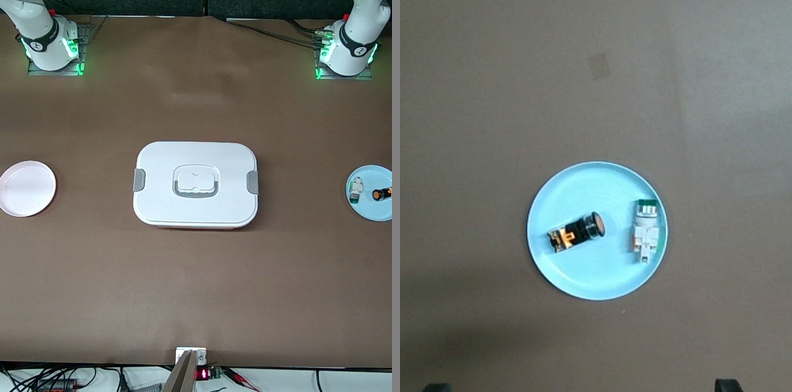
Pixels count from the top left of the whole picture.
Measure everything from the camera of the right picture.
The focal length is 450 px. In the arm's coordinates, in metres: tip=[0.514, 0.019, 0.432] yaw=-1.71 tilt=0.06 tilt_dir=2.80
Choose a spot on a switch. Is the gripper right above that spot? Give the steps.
Switch: pixel (578, 231)
Going straight down, the gripper lands at: (611, 219)
Gap right in the picture ≈ -0.042 m
Gap up in the picture ≈ -0.012 m
Picture right, in the arm's axes = (cos(yaw), sin(yaw)) = (cos(-1.71), sin(-1.71)) = (-0.139, -0.990)
Picture up, in the arm's axes = (-sin(yaw), cos(yaw)) = (0.990, -0.139)
Move = gap right · picture right + gap up · picture up = -0.042 · (-0.139, -0.990) + (-0.012) · (0.990, -0.139) = (-0.006, 0.043) m
Goal = tip + move = (0.514, 0.019) + (-0.006, 0.043) = (0.508, 0.062) m
Length of the move = √((-0.006)² + 0.043²) = 0.043 m
Lined up (within 0.02 m)? 0.043 ≥ 0.02, so no
